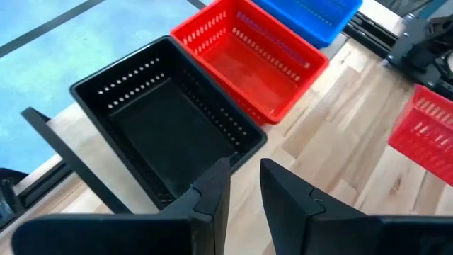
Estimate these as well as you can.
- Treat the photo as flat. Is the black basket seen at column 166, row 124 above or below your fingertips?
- above
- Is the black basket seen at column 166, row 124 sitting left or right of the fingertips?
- left
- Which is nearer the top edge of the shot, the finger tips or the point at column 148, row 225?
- the finger tips
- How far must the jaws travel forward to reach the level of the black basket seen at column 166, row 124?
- 5.9in
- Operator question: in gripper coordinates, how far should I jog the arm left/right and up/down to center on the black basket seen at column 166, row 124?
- left: 3.2in; down: 1.1in
